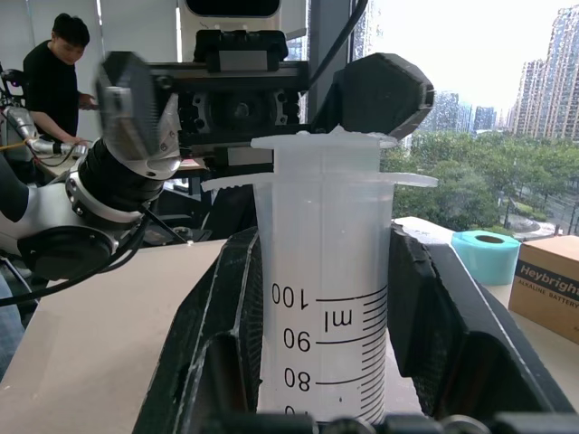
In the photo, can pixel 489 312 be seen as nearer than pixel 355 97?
Yes

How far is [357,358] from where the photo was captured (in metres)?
0.09

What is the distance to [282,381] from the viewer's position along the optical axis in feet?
0.29

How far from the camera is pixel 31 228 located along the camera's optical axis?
0.26 metres

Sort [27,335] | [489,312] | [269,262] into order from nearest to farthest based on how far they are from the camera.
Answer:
[489,312] → [269,262] → [27,335]

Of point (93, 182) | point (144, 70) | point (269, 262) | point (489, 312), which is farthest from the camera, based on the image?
point (93, 182)

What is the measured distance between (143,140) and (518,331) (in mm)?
104

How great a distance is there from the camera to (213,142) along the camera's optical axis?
0.15 m

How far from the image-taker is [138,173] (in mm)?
259

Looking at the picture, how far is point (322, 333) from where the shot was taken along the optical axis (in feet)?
0.27

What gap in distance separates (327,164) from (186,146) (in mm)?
86

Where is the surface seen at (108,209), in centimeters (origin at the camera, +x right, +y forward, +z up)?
(-13.5, 27.3, 0.6)

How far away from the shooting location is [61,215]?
26.7cm

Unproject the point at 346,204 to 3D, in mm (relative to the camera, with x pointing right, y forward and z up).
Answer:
(14, 80, 3)

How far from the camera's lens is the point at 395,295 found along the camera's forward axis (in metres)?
0.08

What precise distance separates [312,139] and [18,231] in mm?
275

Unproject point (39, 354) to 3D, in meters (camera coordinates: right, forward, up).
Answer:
(-0.233, 0.337, -0.131)

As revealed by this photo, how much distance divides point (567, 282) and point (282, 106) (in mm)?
394

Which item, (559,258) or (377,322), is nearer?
(377,322)

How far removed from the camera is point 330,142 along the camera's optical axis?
0.08 meters

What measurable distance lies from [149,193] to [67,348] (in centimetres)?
19.3

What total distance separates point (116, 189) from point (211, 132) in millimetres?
152

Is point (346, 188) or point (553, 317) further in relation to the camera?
point (553, 317)
